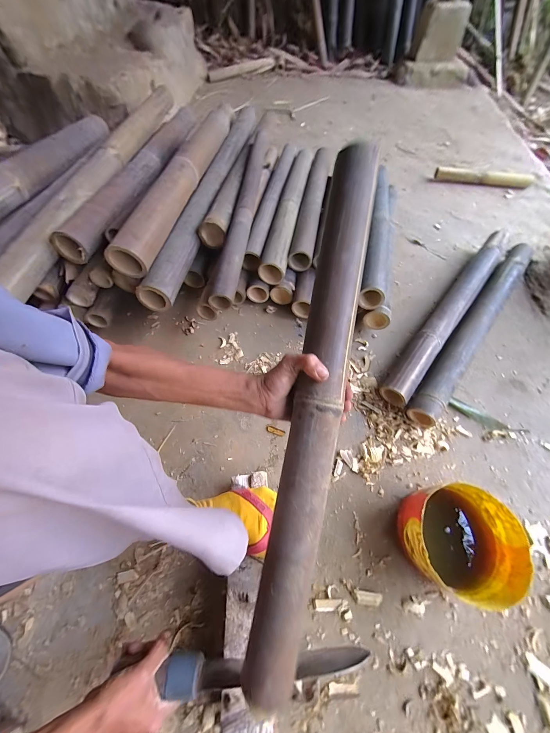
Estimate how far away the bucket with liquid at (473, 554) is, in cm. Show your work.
Opposite edges: (399, 542), (532, 542)
Actual size ≈ 21.6 cm
Size in pixels = 532 − 399 = 133 px
Focal length ≈ 270 px
Distance from the camera = focal length × actual size / size in pixels = 270 × 21.6 / 133 = 43.8 cm
